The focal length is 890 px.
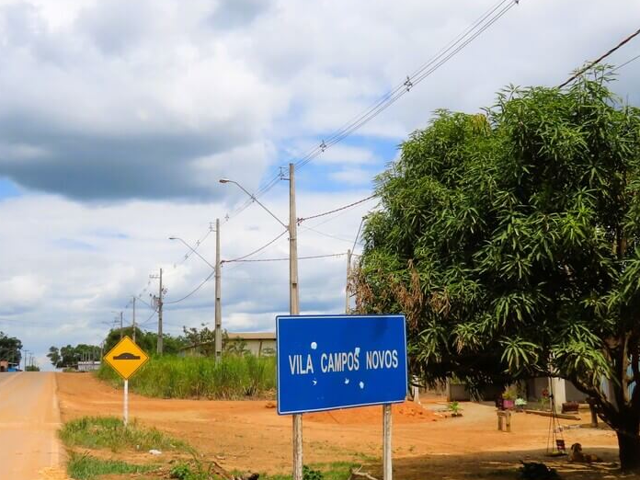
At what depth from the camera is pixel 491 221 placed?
1454 centimetres

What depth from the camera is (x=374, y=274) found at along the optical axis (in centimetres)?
1525

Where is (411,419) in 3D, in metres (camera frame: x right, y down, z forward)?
(3.81, 7.49, 37.01)

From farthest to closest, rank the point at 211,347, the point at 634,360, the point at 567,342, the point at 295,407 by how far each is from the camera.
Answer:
the point at 211,347, the point at 634,360, the point at 567,342, the point at 295,407

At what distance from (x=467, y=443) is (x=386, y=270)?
1245cm

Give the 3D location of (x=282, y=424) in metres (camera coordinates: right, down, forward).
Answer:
(-1.43, 7.07, 34.04)

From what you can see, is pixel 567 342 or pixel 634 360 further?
pixel 634 360

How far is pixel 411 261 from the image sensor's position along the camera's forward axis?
48.8 feet

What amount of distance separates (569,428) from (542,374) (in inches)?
626

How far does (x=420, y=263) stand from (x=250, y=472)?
20.0ft

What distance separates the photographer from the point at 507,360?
45.5ft

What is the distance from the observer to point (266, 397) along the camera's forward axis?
170 feet

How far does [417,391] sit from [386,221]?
108 feet

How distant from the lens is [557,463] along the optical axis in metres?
19.2

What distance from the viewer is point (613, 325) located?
1346 cm

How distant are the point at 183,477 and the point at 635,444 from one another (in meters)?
8.27

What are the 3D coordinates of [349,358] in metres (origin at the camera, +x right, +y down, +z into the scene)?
(0.40, 1.60, 11.99)

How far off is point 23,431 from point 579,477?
1636cm

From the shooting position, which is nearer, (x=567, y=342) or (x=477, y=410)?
(x=567, y=342)

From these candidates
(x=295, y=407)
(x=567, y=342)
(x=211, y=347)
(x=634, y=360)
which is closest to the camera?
(x=295, y=407)

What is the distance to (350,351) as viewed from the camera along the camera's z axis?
39.4 feet

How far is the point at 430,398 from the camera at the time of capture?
53.5 meters

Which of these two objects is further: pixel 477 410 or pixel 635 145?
pixel 477 410
